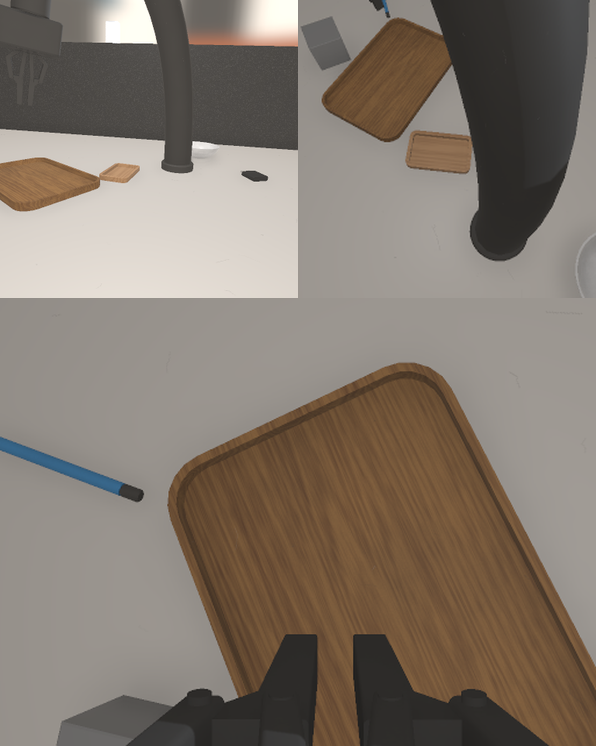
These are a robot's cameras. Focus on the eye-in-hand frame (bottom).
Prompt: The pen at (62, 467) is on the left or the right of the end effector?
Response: left

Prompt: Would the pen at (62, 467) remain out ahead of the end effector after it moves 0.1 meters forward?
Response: yes

